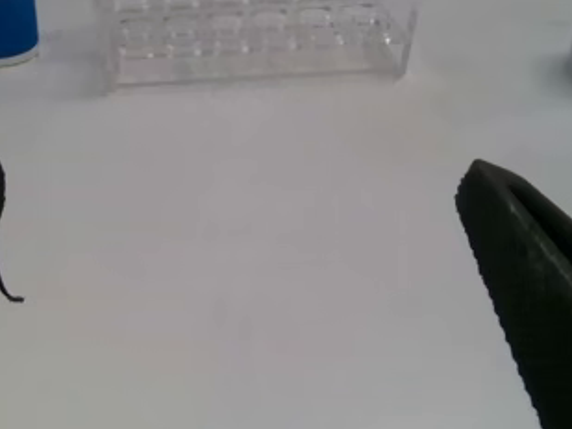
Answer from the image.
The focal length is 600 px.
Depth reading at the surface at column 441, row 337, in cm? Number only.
30.7
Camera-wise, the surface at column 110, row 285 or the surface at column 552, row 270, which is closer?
surface at column 552, row 270
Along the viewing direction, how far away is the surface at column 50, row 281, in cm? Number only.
31.1
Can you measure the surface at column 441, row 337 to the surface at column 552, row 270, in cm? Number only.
21.8
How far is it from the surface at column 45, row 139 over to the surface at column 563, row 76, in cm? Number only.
39.5
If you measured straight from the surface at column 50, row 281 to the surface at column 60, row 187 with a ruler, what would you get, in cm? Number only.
8.0
